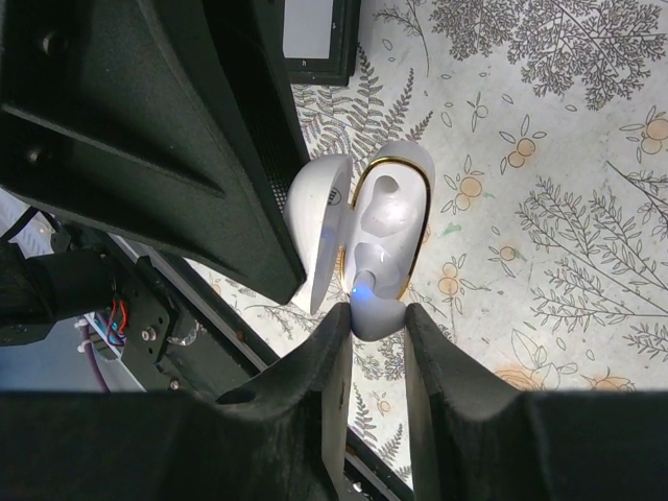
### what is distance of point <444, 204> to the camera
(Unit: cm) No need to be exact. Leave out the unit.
26

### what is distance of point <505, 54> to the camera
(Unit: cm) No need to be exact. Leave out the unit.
23

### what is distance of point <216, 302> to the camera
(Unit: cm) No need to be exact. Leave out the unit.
40

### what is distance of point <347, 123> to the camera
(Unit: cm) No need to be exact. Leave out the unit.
29

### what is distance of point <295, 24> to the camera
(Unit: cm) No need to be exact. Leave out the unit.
28

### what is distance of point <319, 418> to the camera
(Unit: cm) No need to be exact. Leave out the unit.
8

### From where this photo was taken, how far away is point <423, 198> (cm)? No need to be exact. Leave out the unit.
13

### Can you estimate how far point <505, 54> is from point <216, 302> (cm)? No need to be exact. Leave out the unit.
30

